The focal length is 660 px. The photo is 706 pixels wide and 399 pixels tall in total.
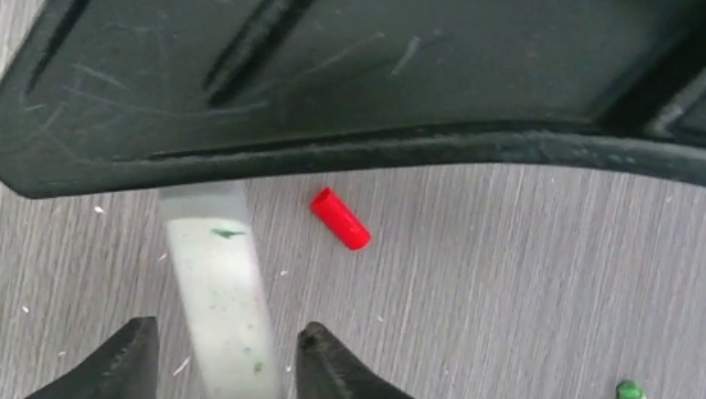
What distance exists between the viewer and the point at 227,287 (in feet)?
0.317

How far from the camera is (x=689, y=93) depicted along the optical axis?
0.244ft

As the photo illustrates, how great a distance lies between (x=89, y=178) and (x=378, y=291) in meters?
0.241

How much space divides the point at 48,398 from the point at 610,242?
349mm

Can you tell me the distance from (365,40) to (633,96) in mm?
30

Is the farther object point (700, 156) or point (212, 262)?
point (212, 262)

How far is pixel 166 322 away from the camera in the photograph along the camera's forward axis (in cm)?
26.9

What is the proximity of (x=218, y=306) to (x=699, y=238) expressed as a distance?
38.9cm

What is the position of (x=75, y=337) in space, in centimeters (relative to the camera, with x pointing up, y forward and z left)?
(-5.6, 25.1, 11.3)

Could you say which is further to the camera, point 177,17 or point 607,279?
point 607,279

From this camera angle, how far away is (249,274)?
9.7 cm

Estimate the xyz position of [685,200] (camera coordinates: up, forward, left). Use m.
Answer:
(-0.002, 0.412, -0.185)

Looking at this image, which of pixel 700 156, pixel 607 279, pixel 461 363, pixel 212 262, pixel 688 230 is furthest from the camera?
pixel 688 230

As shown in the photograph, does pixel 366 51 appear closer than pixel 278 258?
Yes

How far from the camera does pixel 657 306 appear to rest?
0.407 metres

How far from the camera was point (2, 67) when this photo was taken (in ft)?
0.775

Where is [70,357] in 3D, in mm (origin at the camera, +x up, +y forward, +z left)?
(-64, 250, 115)

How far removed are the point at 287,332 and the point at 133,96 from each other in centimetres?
22.5

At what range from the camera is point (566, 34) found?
78 millimetres

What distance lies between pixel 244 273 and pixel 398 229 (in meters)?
0.229

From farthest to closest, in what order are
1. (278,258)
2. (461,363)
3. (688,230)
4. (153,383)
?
(688,230)
(461,363)
(278,258)
(153,383)

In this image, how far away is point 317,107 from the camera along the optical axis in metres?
0.083

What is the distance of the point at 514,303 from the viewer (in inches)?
14.08
